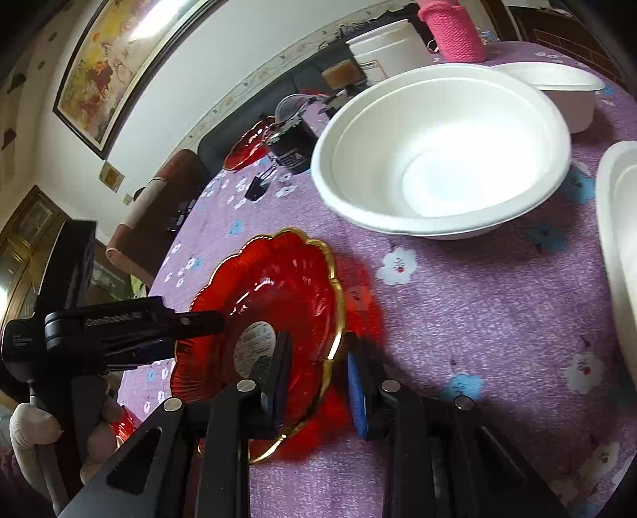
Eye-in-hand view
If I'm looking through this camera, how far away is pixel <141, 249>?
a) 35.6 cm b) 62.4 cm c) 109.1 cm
c)
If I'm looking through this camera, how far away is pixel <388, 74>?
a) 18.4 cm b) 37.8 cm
a)
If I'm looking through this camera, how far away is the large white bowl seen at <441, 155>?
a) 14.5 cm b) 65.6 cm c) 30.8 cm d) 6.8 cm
a)
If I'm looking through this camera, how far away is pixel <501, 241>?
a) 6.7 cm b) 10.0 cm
b)
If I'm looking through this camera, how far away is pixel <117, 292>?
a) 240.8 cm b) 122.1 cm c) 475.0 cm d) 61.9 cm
a)
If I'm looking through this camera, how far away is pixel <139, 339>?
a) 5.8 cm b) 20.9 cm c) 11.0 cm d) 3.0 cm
c)
